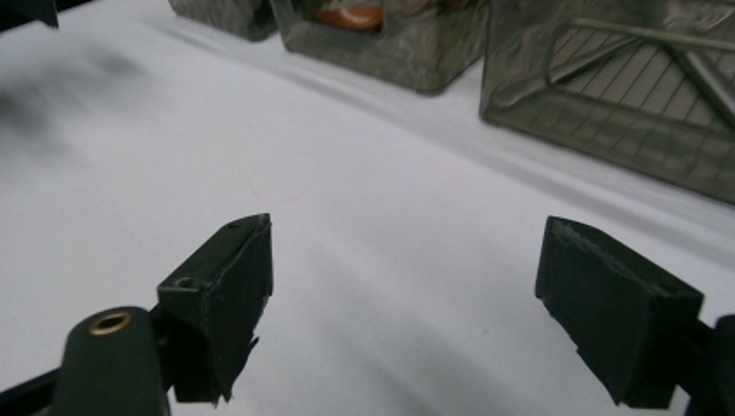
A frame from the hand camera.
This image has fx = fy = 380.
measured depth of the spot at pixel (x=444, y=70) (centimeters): 23
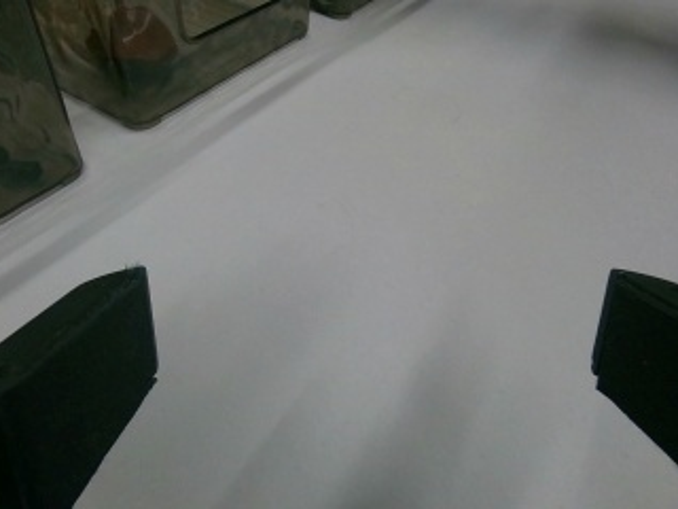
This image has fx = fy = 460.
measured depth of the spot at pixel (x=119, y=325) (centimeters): 8
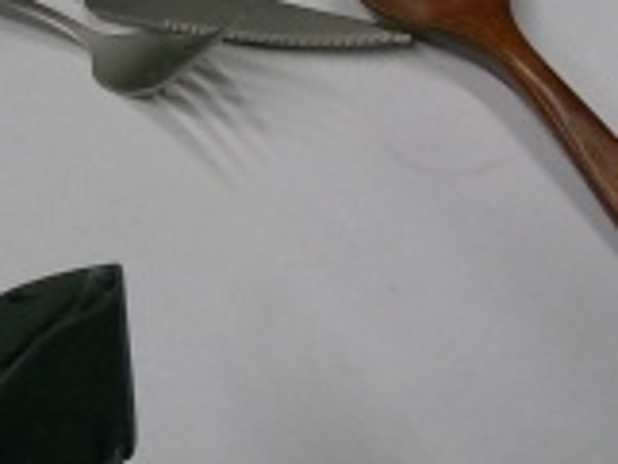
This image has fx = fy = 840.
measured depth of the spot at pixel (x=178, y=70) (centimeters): 22
